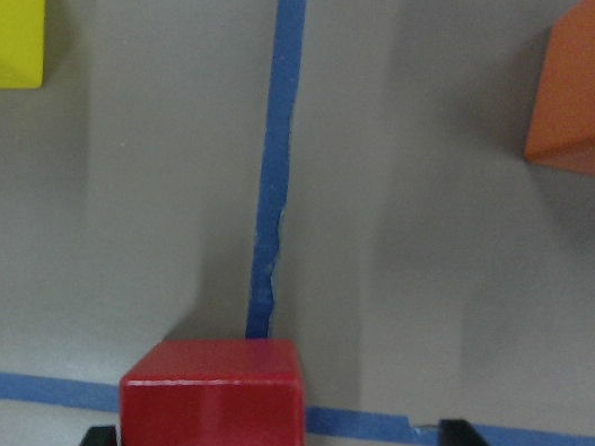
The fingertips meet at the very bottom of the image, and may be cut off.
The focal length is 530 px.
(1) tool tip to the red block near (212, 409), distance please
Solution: 1.3 in
